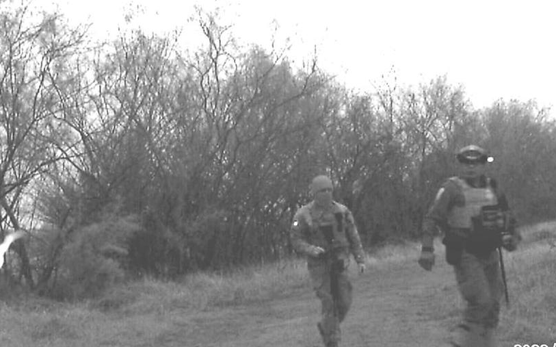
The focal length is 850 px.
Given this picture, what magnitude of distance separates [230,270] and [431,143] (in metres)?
12.6

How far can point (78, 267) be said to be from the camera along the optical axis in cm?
1989

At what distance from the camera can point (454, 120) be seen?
3555 centimetres

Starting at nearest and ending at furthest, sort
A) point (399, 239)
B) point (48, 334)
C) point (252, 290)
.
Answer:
point (48, 334), point (252, 290), point (399, 239)

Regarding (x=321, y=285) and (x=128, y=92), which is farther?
(x=128, y=92)

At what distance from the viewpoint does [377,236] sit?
35700 millimetres

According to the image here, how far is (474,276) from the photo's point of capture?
7.14m

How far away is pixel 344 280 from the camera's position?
8.86m

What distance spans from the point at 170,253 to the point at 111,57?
6271mm

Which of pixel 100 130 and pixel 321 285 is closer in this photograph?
pixel 321 285

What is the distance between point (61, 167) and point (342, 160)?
543 inches

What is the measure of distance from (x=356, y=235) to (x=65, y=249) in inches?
499

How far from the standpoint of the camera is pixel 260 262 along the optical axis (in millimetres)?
27879

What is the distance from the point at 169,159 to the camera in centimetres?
2514

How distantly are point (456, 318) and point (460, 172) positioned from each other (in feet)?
13.0

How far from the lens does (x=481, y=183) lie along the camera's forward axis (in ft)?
24.2

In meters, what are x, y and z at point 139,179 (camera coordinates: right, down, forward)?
(-3.92, 0.17, 24.03)

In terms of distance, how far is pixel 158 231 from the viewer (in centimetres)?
2519

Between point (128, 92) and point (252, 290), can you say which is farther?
point (128, 92)

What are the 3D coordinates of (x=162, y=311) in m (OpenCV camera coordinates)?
(-2.19, 2.62, 16.14)

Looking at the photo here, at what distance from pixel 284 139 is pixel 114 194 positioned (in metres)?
7.07

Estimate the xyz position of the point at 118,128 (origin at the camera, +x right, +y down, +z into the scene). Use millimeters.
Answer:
(-4366, -1237, 23343)

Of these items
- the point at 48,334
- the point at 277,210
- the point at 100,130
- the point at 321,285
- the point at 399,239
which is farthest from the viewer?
the point at 399,239
